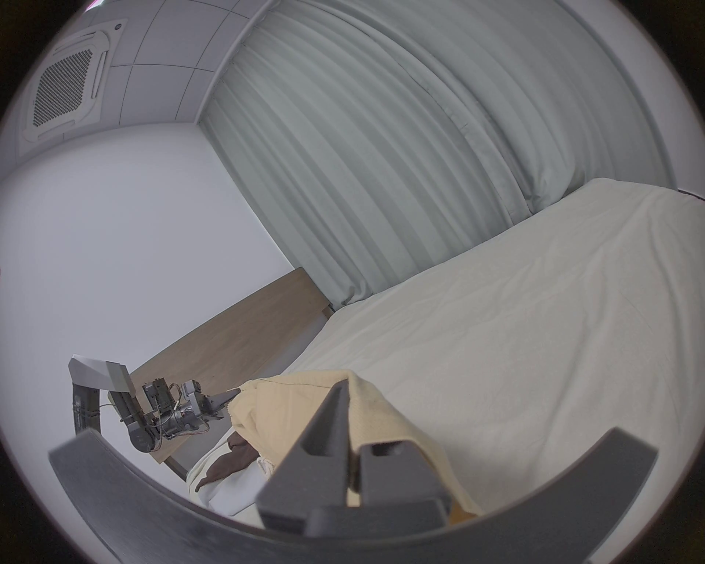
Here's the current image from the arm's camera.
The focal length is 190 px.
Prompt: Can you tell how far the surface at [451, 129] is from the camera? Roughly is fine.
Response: around 73 cm

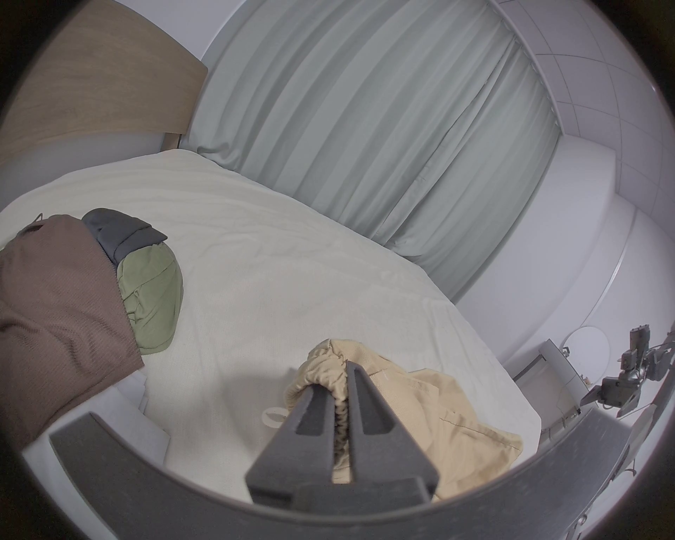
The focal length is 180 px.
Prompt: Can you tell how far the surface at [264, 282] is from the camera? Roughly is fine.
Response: around 33 cm

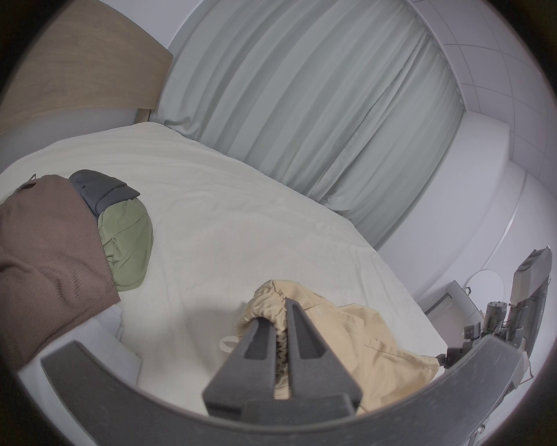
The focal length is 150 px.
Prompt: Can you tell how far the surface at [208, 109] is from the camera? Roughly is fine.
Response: around 80 cm

